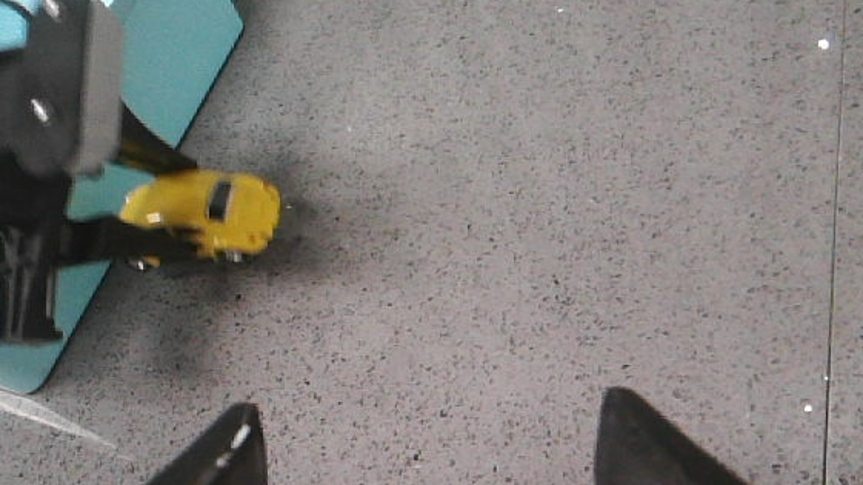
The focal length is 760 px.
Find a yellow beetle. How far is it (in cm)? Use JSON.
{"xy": [226, 213], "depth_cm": 39.6}
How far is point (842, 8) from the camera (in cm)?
40.1
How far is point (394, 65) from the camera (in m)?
0.495
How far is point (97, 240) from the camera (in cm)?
35.1
